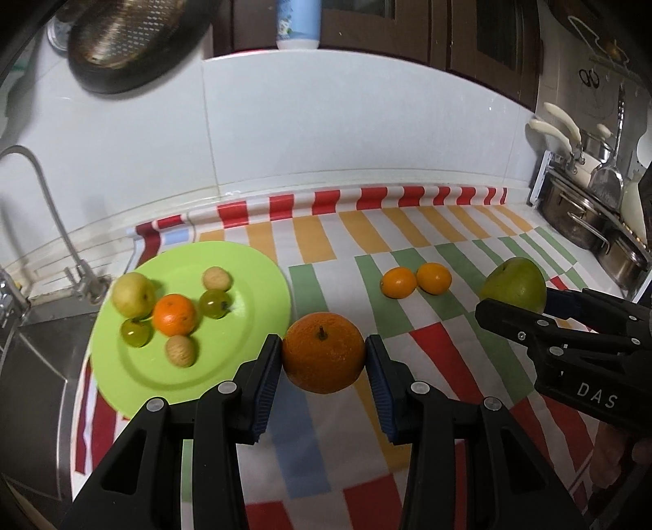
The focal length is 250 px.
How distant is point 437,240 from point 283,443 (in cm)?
31.2

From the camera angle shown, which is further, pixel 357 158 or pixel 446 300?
pixel 357 158

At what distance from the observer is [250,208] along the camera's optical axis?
330 mm

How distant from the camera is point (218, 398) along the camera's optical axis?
68 mm

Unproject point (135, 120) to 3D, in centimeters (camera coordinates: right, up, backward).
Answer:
(-24.9, 20.8, -21.2)

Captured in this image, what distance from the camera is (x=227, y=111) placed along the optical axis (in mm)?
254

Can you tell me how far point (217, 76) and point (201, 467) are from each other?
0.36 meters

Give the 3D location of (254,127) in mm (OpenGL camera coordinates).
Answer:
(-91, 198, -280)

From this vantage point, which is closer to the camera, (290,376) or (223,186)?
(290,376)

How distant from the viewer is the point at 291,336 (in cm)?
10.7

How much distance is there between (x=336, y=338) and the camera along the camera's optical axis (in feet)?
0.34

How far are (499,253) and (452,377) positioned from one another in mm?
241

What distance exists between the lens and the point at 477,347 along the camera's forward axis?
0.653 feet

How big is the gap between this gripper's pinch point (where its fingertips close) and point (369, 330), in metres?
0.10

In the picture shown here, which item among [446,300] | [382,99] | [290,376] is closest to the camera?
[290,376]

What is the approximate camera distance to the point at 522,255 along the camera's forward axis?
31.2 centimetres

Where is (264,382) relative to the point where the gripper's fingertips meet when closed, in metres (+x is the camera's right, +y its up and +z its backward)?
(-0.021, -0.003, 0.049)

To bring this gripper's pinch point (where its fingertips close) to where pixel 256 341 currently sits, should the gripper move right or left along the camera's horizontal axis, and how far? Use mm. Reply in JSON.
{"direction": "left", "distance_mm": 53}

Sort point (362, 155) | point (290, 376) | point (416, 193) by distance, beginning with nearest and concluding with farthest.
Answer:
point (290, 376) → point (362, 155) → point (416, 193)

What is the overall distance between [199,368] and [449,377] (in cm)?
21.0

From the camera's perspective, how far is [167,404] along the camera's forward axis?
0.06 m

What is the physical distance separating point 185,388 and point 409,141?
43.4 centimetres

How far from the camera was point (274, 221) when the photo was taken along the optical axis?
0.35m

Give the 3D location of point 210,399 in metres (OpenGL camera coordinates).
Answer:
(-0.036, -0.039, -0.067)

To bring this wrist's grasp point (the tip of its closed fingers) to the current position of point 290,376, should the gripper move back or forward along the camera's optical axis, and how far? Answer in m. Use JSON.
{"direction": "back", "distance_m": 0.025}

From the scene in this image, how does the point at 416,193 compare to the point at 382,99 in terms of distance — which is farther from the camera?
the point at 416,193

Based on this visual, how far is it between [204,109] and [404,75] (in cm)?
28.4
